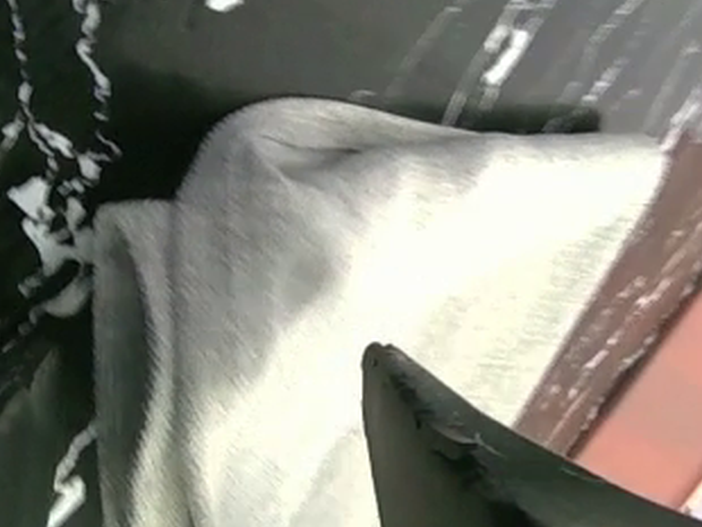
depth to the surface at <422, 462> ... 109 mm.
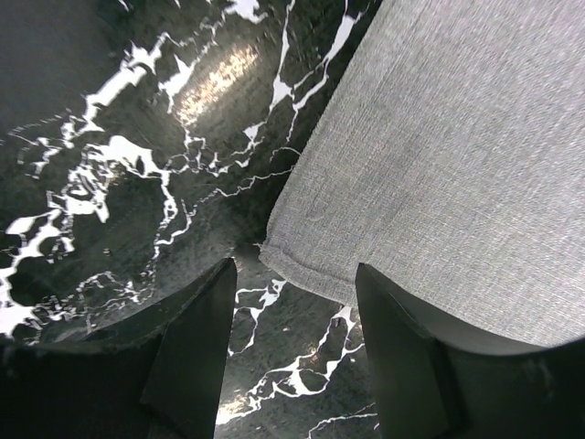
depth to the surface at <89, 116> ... 152 mm.
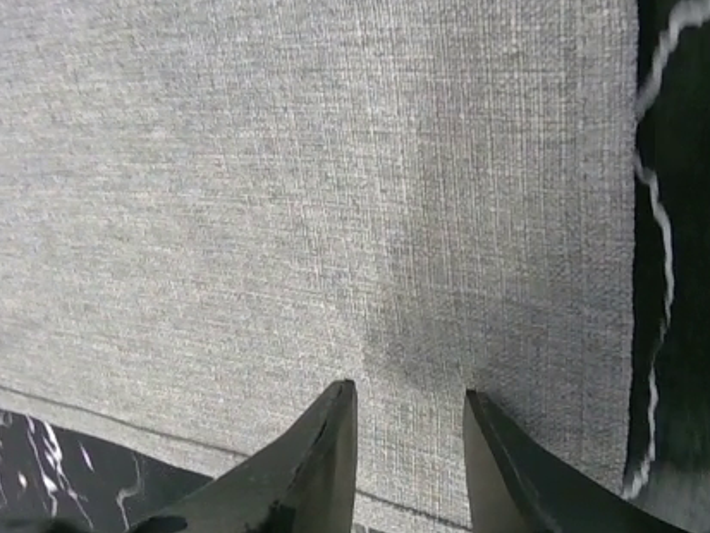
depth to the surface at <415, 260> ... 144 mm.
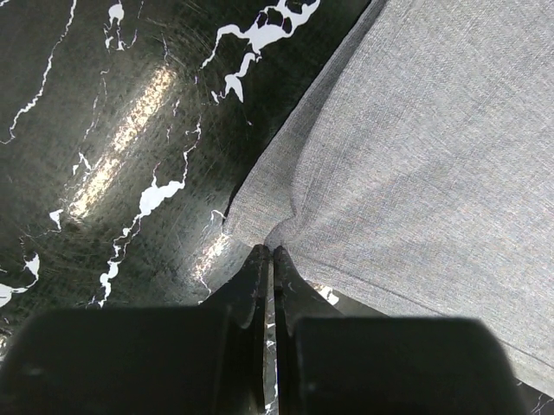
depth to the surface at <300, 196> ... 185 mm.
